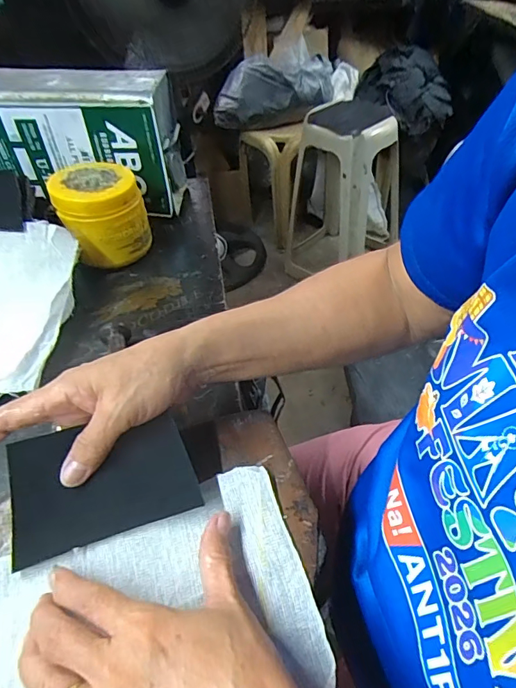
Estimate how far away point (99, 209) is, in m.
0.493
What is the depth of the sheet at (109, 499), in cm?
29.9
